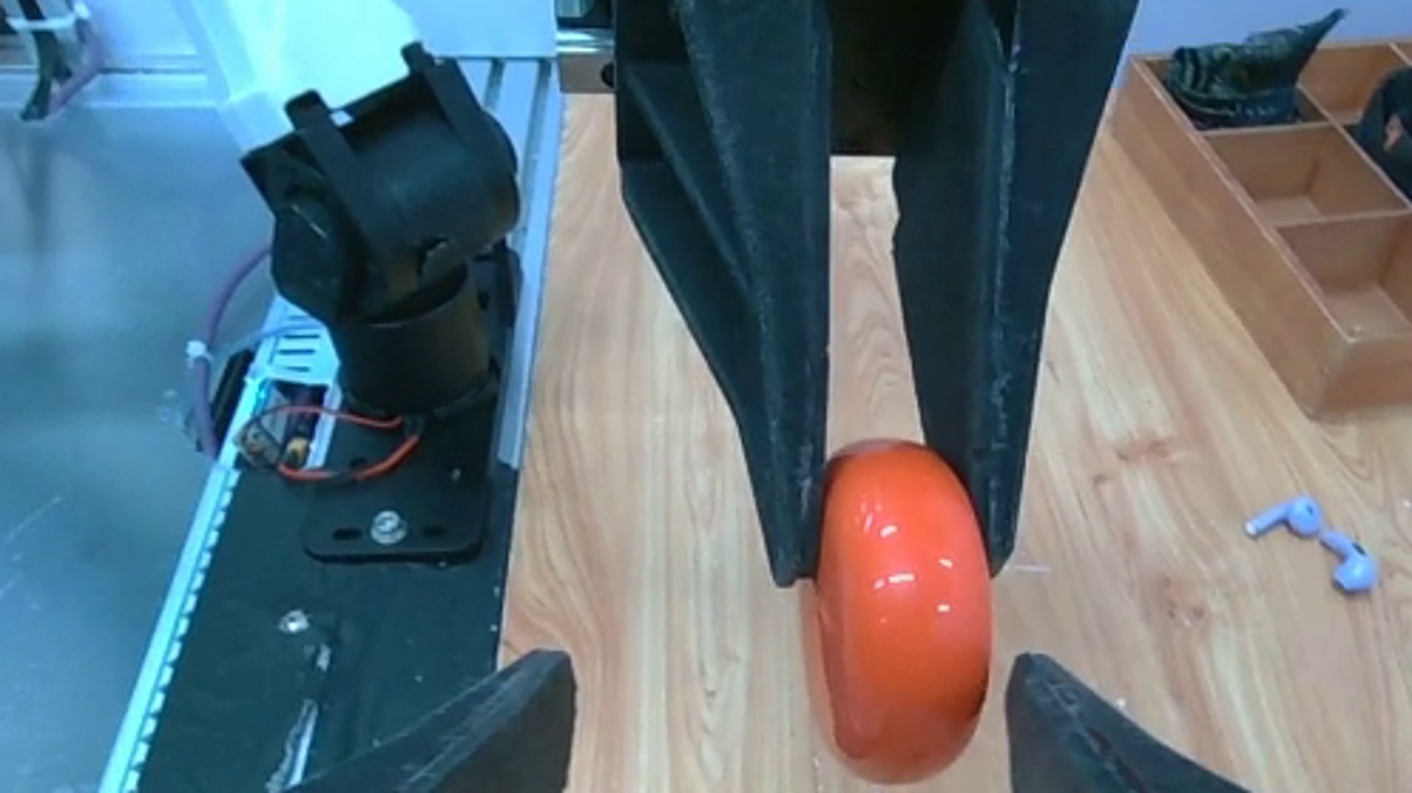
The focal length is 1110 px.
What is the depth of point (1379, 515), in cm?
49.1
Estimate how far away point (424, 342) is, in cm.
45.1
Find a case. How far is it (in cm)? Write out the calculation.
Pixel: (904, 615)
Edge pixels: (903, 441), (903, 783)
Span in pixels = 783 - 441 = 342 px
Physical span ≈ 4.6 cm
Distance from the camera = focal length · physical span / span in pixels = 1110 · 4.6 / 342 = 14.9 cm
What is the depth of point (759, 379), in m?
0.154
